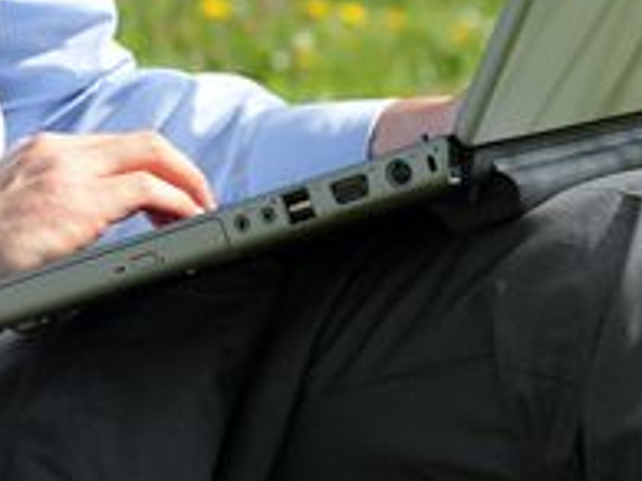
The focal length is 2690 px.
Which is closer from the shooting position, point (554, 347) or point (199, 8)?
point (554, 347)

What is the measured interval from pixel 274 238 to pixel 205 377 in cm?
20

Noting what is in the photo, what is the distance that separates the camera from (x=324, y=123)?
234 centimetres

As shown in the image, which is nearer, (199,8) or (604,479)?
(604,479)

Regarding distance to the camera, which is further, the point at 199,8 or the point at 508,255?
the point at 199,8

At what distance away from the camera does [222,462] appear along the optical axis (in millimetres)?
2024

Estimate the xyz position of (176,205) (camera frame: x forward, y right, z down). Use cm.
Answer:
(201, -11, -3)

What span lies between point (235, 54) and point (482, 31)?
789 mm

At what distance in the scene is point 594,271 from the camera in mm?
1901

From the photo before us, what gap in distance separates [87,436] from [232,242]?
9.6 inches

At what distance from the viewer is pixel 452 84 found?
17.4 ft

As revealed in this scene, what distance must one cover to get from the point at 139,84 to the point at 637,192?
0.67m

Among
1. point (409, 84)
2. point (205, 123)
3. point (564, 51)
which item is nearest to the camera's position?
point (564, 51)

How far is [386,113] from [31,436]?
1.59ft

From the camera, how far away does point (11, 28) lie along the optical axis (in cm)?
246

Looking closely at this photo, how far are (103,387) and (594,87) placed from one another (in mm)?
427

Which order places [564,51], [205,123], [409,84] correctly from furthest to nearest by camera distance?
[409,84] → [205,123] → [564,51]

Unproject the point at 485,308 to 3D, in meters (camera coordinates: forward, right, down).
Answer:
(1.95, 0.12, 0.05)

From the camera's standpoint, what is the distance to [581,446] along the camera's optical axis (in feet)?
6.30

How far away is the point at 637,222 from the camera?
1912mm

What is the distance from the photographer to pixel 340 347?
2016 millimetres

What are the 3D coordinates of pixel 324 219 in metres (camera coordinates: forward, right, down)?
(1.83, 0.00, -0.01)

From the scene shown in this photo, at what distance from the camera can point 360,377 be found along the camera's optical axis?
6.57 feet
